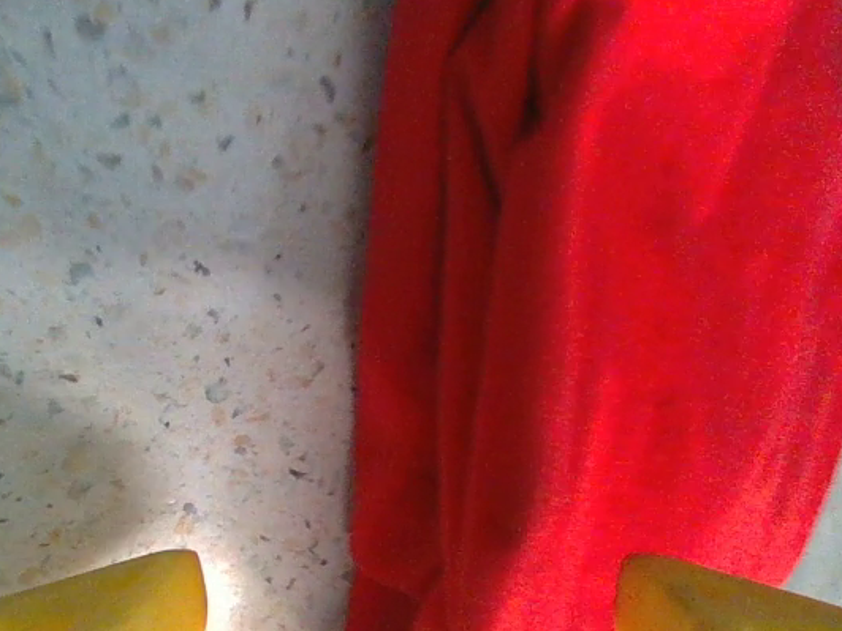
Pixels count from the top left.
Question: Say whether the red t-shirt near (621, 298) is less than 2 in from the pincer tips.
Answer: no

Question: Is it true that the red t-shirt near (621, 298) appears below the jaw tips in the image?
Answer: no

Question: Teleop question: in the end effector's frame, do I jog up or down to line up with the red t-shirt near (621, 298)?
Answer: up

